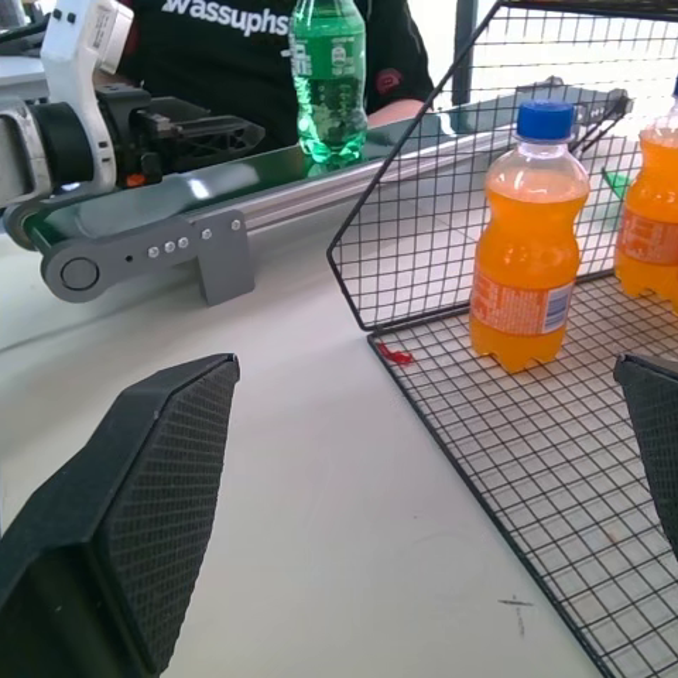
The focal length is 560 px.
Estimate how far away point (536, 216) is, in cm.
30.0
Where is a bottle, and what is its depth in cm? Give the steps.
Location: (526, 254)
Opposite edges: (511, 372), (548, 102)
Apparent size = √((548 − 511)² + (372 − 102)²) = 273 px
Real size ≈ 16.0 cm
Depth = focal length × real size / apparent size = 560 × 16.0 / 273 = 32.8 cm
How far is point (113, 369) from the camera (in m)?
0.371
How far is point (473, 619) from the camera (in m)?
0.231
